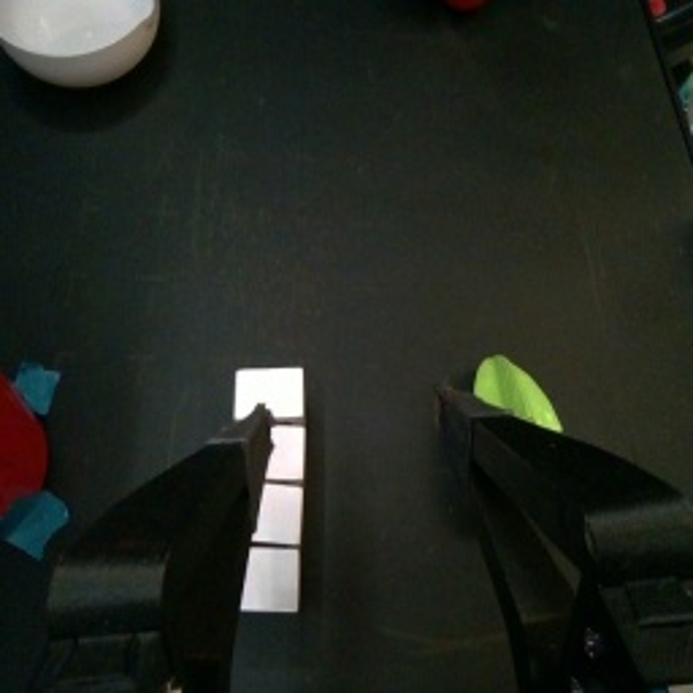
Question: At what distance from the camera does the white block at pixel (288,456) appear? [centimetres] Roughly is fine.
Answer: Approximately 22 centimetres

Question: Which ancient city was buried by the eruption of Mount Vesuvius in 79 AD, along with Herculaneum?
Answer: Pompeii

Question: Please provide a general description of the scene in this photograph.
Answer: Two black gripper fingers extend over a dark, lightly scuffed surface, with a row of white square-faced pieces near the left finger and a bright green object near the right one. A white bowl is partly visible in the upper left corner. A red object with blue tape-like pieces appears at the left edge, and small bits of red are visible along the top.

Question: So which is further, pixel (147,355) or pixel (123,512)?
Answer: Pixel (147,355)

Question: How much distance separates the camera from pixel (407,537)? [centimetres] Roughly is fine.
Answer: Approximately 25 centimetres

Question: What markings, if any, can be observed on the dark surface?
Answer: The dark surface bears faint, light scratches and scuff marks.

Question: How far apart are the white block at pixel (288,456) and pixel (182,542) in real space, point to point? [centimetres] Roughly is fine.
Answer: Approximately 15 centimetres

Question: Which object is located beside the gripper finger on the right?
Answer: A bright green, leaf-shaped object is located beside the right gripper finger.

